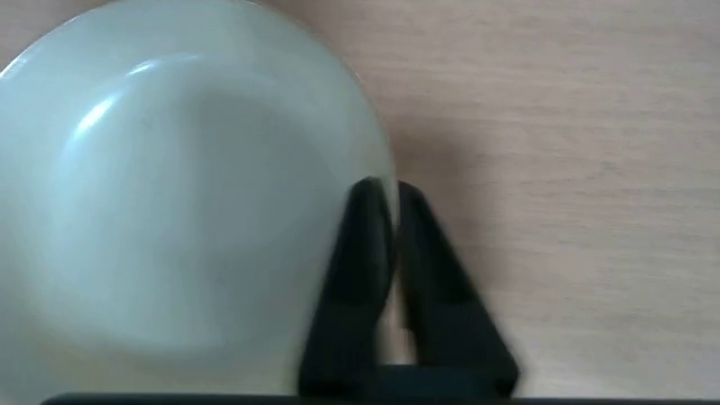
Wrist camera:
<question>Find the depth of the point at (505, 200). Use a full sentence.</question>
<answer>The camera is separated from the point at (505, 200) by 14.3 centimetres.</answer>
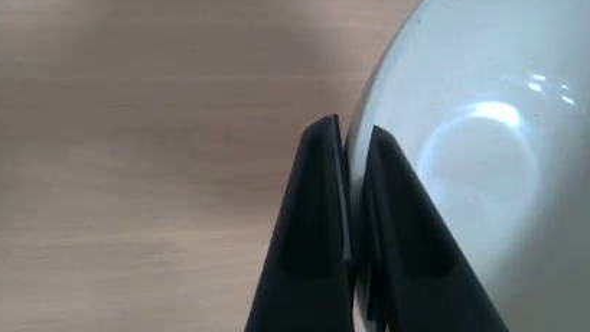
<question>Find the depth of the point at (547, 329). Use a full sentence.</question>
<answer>The camera is separated from the point at (547, 329) by 15.7 centimetres.</answer>
